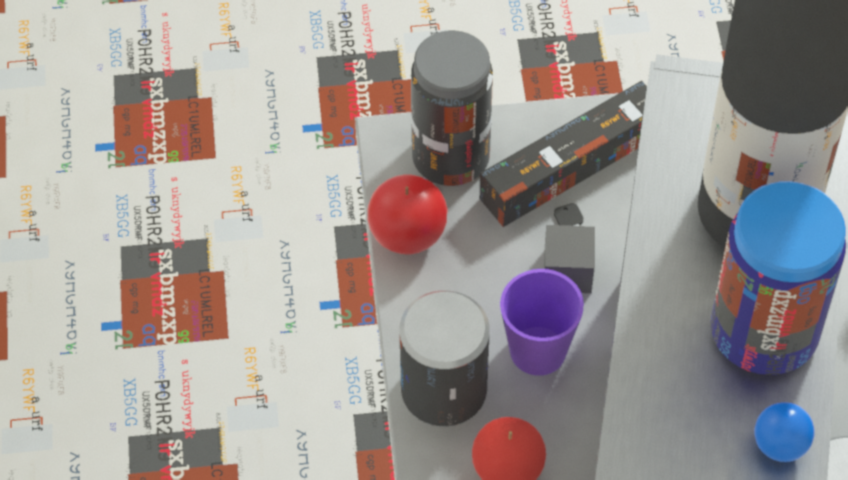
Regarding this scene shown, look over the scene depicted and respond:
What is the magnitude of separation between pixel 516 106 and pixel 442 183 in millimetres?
116

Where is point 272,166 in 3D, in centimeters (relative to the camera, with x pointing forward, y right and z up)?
(302.9, -21.1, 10.2)

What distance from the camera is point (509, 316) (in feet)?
6.097

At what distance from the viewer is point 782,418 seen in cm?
144.8

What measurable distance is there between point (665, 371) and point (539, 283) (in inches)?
13.90

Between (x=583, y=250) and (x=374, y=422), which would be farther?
(x=374, y=422)

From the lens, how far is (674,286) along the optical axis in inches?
60.99

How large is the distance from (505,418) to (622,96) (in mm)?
351

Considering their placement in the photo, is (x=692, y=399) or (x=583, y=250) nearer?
(x=692, y=399)

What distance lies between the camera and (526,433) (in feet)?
5.867

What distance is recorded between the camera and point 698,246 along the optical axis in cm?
156.7

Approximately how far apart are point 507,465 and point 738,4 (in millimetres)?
531

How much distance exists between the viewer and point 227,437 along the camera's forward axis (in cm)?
280.3

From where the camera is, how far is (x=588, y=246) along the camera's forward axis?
74.73 inches

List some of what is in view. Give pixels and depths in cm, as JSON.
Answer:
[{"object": "key", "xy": [568, 215], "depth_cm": 196.2}, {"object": "can", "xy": [444, 358], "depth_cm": 176.2}]

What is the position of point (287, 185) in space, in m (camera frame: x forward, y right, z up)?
(3.012, -0.189, 0.075)

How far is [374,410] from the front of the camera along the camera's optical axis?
2823 mm

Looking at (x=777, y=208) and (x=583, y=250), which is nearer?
(x=777, y=208)
